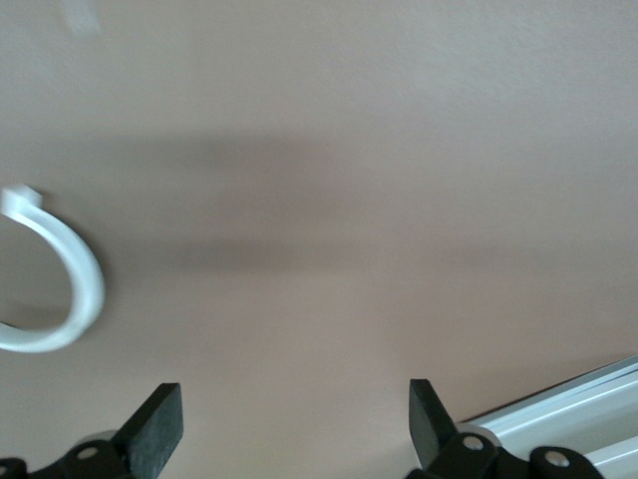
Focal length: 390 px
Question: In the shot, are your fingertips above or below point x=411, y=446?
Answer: above

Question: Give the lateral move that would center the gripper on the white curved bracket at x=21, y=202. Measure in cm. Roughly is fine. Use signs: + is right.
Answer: -27

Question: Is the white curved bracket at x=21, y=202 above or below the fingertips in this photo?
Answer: above

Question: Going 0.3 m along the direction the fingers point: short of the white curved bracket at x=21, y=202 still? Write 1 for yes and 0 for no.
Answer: 0

